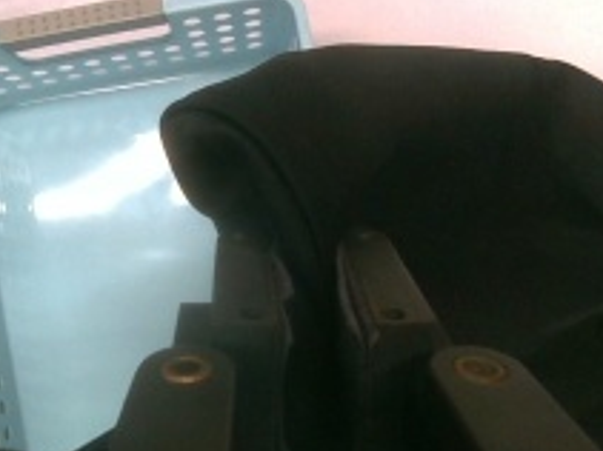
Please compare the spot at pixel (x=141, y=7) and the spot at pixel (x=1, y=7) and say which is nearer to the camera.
spot at pixel (x=141, y=7)
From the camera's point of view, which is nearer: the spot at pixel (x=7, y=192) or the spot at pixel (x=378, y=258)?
spot at pixel (x=378, y=258)
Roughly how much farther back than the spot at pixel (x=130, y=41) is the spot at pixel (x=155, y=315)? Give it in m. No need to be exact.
0.05
